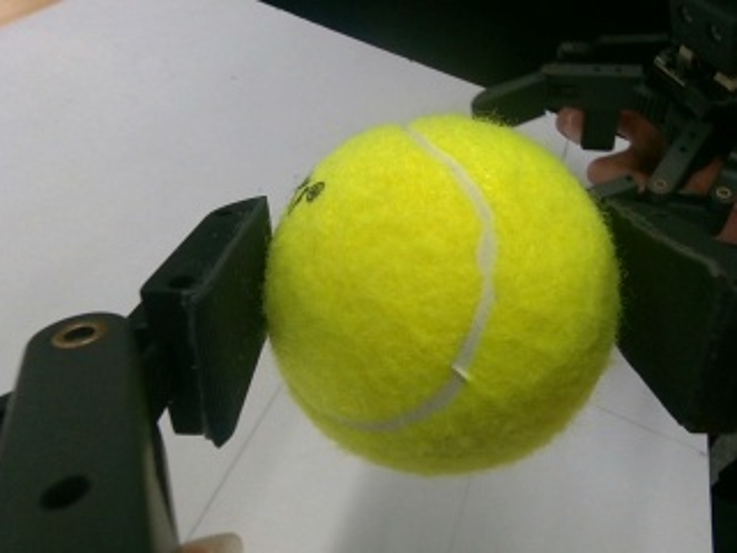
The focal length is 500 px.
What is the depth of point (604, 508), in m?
0.219
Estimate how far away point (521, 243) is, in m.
0.077
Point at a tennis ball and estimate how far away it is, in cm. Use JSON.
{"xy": [441, 298], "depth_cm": 7.5}
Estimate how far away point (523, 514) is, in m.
0.210
